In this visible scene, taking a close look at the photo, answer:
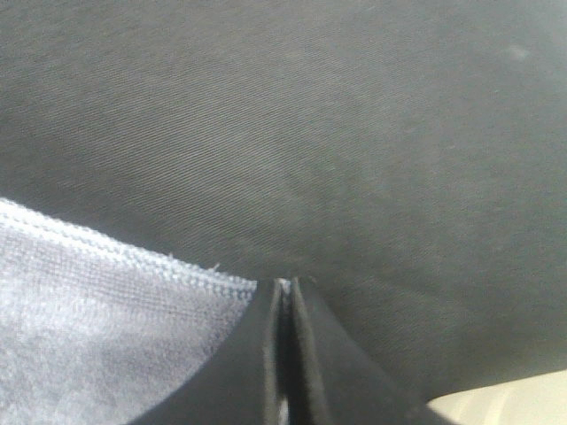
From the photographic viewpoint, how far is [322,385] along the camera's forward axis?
0.070 meters

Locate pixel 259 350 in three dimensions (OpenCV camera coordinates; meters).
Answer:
(-0.004, 0.028, 0.081)

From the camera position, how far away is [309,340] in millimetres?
85

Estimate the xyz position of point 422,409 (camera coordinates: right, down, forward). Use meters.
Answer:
(0.020, 0.030, 0.064)

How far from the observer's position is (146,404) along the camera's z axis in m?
0.122

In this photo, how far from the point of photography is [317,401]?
6.5 centimetres

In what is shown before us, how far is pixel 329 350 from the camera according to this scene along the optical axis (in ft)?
0.267

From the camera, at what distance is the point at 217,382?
7.1 centimetres

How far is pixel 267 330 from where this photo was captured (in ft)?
0.290

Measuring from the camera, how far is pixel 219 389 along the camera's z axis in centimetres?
6.9

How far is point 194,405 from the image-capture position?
0.209ft
